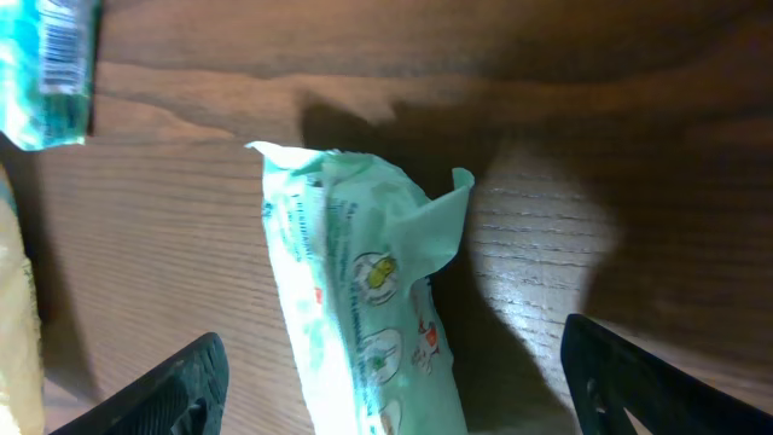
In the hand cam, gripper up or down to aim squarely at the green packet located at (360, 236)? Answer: Up.
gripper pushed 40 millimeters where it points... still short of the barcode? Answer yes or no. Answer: Yes.
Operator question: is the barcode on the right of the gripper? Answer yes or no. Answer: No.
